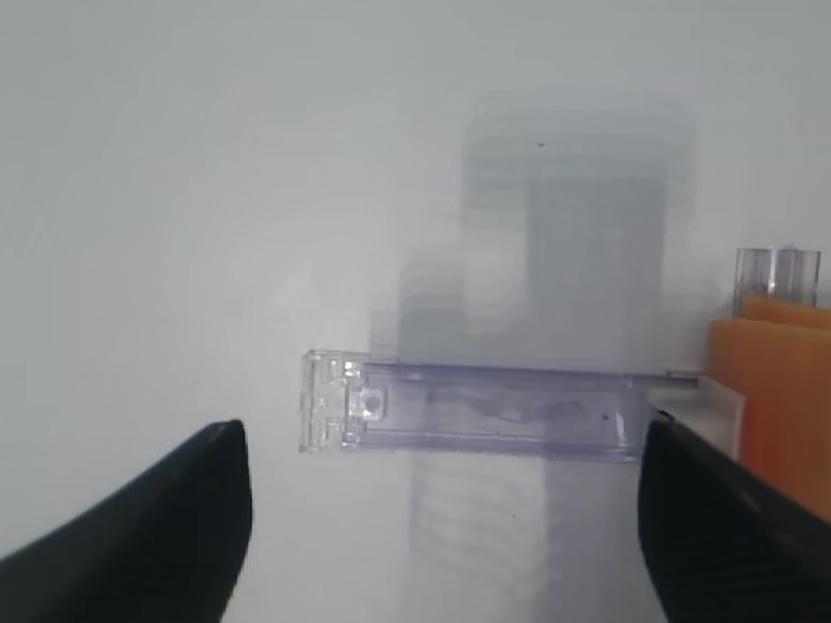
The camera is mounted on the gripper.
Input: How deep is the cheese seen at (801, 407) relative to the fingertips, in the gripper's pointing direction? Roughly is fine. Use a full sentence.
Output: Only counting the approach direction, the cheese seen at (801, 407) is forward of the fingertip plane by 6 cm.
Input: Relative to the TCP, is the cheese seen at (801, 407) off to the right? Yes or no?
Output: Yes.
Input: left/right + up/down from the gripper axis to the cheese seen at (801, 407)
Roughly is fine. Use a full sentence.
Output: To line the gripper up with the cheese seen at (801, 407) in its own frame, it should move 10 cm to the right and 3 cm down.
